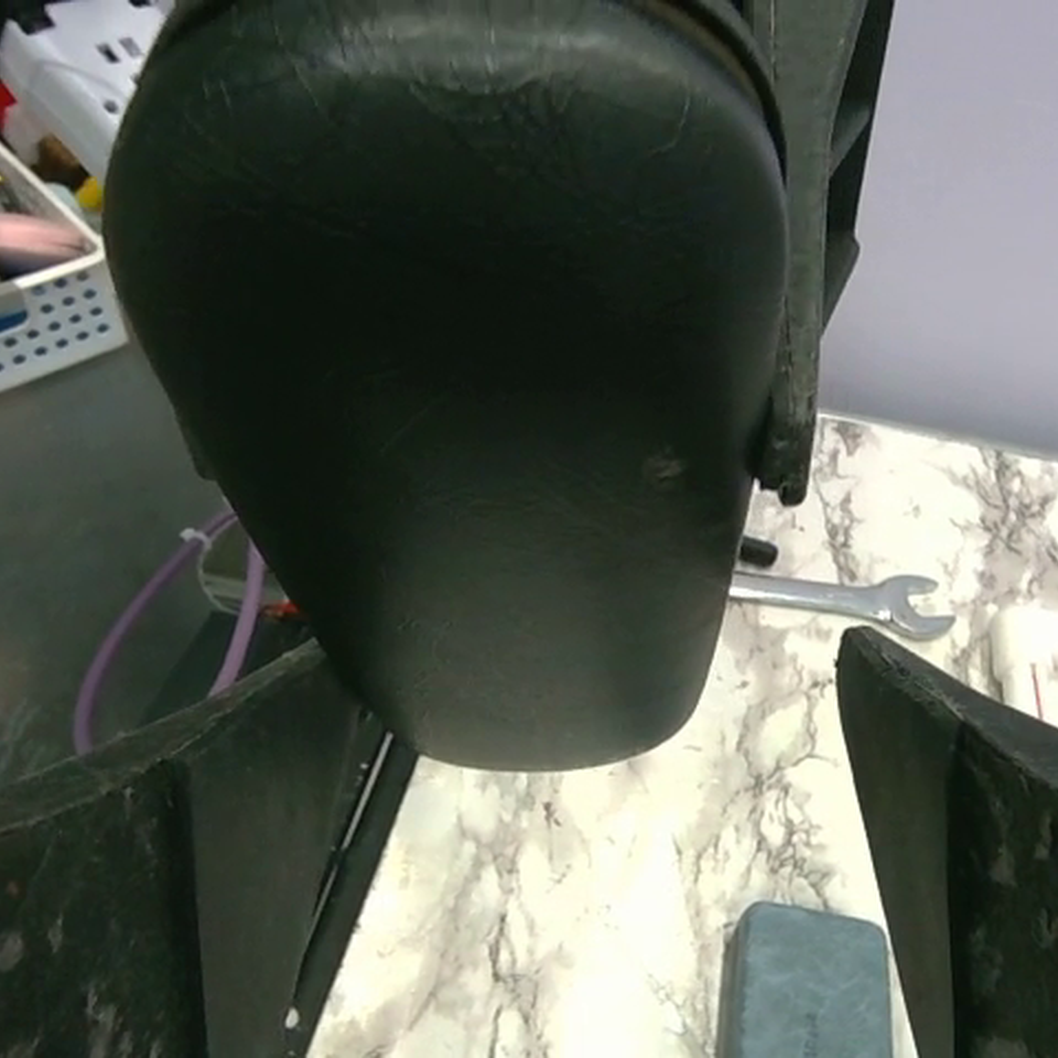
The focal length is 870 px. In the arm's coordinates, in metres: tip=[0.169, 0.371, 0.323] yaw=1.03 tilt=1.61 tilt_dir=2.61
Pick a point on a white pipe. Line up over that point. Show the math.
White pipe: pixel (1034, 640)
Spot straight below the gripper: (534, 1054)
Gap right in the image ≈ 0.280 m
Gap up in the image ≈ 0.214 m
Image right, in the arm's axes = (cos(yaw), sin(yaw)) = (cos(1.03), sin(1.03)) = (0.515, 0.857)
Image up, in the arm's axes = (-sin(yaw), cos(yaw)) = (-0.857, 0.515)
Move = gap right × image right + gap up × image up = 0.280 × (0.515, 0.857) + 0.214 × (-0.857, 0.515) = (-0.039, 0.350) m
Goal = tip + move = (0.169, 0.371) + (-0.039, 0.350) = (0.130, 0.721) m
Length of the move = √((-0.039)² + 0.350²) = 0.352 m
Lined up already (within 0.02 m)? 0.352 ≥ 0.02, so no
